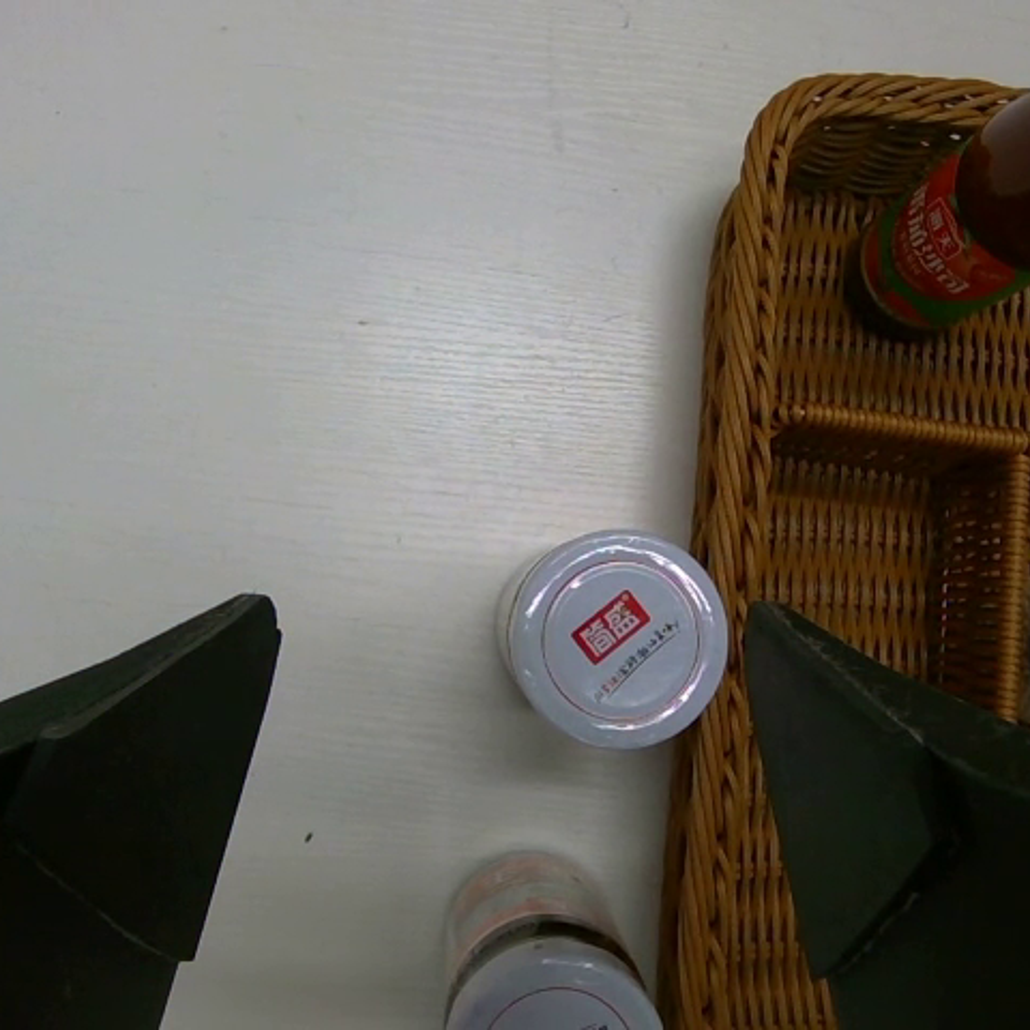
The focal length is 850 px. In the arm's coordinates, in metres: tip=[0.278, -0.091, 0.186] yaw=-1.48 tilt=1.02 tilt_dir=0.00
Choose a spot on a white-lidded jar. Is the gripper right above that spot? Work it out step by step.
White-lidded jar: at (610, 621)
Going straight down, the gripper lands at: (462, 625)
Gap right in the image ≈ 0.036 m
Gap up in the image ≈ 0.001 m
Image right, in the arm's axes = (cos(yaw), sin(yaw)) = (cos(-1.48), sin(-1.48)) = (0.091, -0.996)
Image up, in the arm's axes = (-sin(yaw), cos(yaw)) = (0.996, 0.091)
Move = gap right × image right + gap up × image up = 0.036 × (0.091, -0.996) + 0.001 × (0.996, 0.091) = (0.004, -0.036) m
New position = tip + move = (0.278, -0.091) + (0.004, -0.036) = (0.282, -0.127) m
Distance to move = √(0.004² + (-0.036)²) = 0.036 m
Lined up (within 0.02 m)? 0.036 ≥ 0.02, so no
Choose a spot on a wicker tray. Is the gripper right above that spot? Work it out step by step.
Wicker tray: at (887, 483)
Going straight down, the gripper lands at: (462, 625)
Gap right in the image ≈ 0.169 m
Gap up in the image ≈ 0.057 m
Image right, in the arm's axes = (cos(yaw), sin(yaw)) = (cos(-1.48), sin(-1.48)) = (0.091, -0.996)
Image up, in the arm's axes = (-sin(yaw), cos(yaw)) = (0.996, 0.091)
Move = gap right × image right + gap up × image up = 0.169 × (0.091, -0.996) + 0.057 × (0.996, 0.091) = (0.072, -0.163) m
New position = tip + move = (0.278, -0.091) + (0.072, -0.163) = (0.350, -0.254) m
Distance to move = √(0.072² + (-0.163)²) = 0.178 m
Lined up (within 0.02 m)? 0.178 ≥ 0.02, so no
